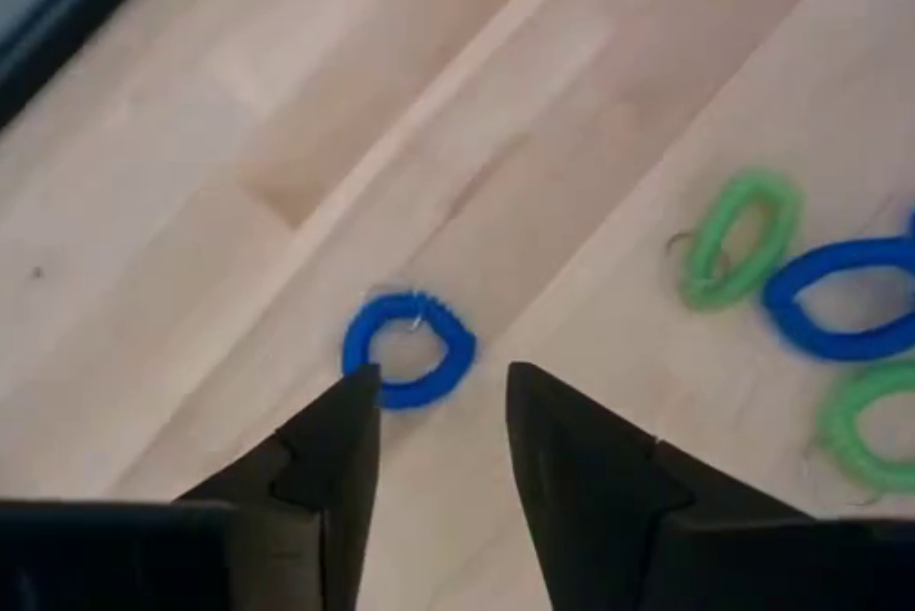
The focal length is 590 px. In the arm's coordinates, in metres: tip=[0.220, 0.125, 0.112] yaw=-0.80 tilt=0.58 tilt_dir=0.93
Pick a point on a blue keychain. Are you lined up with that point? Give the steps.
Blue keychain: at (406, 305)
Where the gripper would land: (438, 411)
Offset right in the picture ≈ -0.011 m
Offset up in the picture ≈ 0.042 m
Picture right, in the arm's axes = (cos(yaw), sin(yaw)) = (cos(-0.80), sin(-0.80)) = (0.697, -0.717)
Picture up, in the arm's axes = (-sin(yaw), cos(yaw)) = (0.717, 0.697)
Move = offset right * picture right + offset up * picture up = -0.011 * (0.697, -0.717) + 0.042 * (0.717, 0.697) = (0.022, 0.037) m
Goal = tip + move = (0.220, 0.125) + (0.022, 0.037) = (0.242, 0.162) m
Length of the move = sqrt(0.022^2 + 0.037^2) = 0.043 m
Lined up (within 0.02 m)? 0.043 >= 0.02, so no
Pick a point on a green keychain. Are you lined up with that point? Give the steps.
Green keychain: at (758, 185)
Where the gripper would land: (438, 411)
Offset right in the picture ≈ 0.128 m
Offset up in the picture ≈ 0.086 m
Picture right, in the arm's axes = (cos(yaw), sin(yaw)) = (cos(-0.80), sin(-0.80)) = (0.697, -0.717)
Picture up, in the arm's axes = (-sin(yaw), cos(yaw)) = (0.717, 0.697)
Move = offset right * picture right + offset up * picture up = 0.128 * (0.697, -0.717) + 0.086 * (0.717, 0.697) = (0.151, -0.032) m
Goal = tip + move = (0.220, 0.125) + (0.151, -0.032) = (0.371, 0.093) m
Length of the move = sqrt(0.151^2 + (-0.032)^2) = 0.154 m
Lined up (within 0.02 m)? 0.154 >= 0.02, so no
